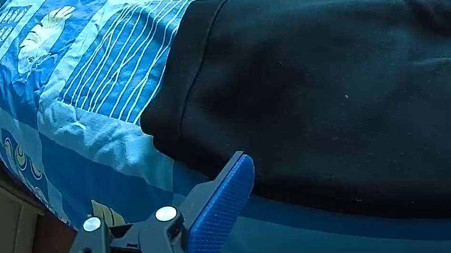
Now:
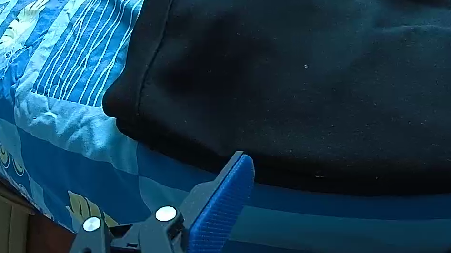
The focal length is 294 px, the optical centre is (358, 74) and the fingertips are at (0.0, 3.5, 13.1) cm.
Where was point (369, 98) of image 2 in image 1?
[403, 128]
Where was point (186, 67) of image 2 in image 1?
[229, 93]
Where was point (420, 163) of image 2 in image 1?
[448, 189]
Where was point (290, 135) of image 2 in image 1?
[329, 162]
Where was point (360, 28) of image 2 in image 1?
[393, 60]
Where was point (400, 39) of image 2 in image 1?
[431, 72]
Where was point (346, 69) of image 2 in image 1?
[381, 100]
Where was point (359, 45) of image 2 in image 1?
[393, 78]
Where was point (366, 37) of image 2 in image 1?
[399, 70]
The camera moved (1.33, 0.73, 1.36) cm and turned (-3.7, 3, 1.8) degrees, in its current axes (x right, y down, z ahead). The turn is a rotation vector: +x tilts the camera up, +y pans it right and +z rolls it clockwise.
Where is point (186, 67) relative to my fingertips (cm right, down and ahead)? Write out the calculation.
Match in image 1: (229, 93)
Lens distortion: too large to triangulate
Estimated depth ~ 16.4 cm
Right of the camera ~ -10.9 cm
Down from the camera ~ -0.4 cm
Offset = (right, down, depth) - fingertips = (-10.9, -0.4, 16.4) - (0.0, 3.5, 13.1) = (-10.9, -3.9, 3.3) cm
Between the fingers? no
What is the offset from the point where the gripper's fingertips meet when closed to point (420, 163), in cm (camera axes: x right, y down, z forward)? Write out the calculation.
Match in image 1: (448, 189)
Lens distortion: too large to triangulate
Estimated depth ~ 15.3 cm
Right of the camera ~ 3.4 cm
Down from the camera ~ 4.9 cm
Offset = (right, down, depth) - fingertips = (3.4, 4.9, 15.3) - (0.0, 3.5, 13.1) = (3.4, 1.4, 2.2) cm
Between the fingers? no
